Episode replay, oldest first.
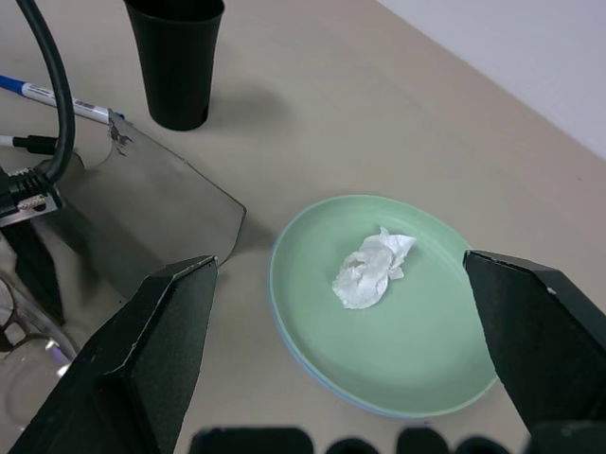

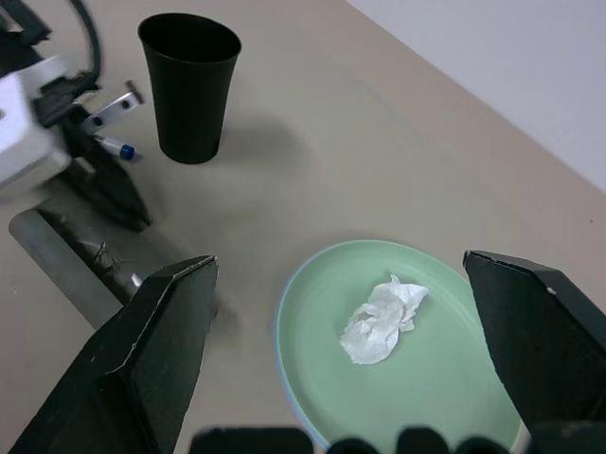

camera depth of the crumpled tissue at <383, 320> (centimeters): 28.9
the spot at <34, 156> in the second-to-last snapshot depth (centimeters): 31.5
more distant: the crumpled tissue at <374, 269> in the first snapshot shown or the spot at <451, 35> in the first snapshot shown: spot at <451, 35> in the first snapshot shown
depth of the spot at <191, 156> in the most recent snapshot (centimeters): 35.9
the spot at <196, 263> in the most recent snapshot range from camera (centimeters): 9.4
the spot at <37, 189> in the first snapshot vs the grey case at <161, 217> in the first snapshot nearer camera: spot at <37, 189> in the first snapshot
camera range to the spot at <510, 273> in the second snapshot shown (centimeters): 8.2
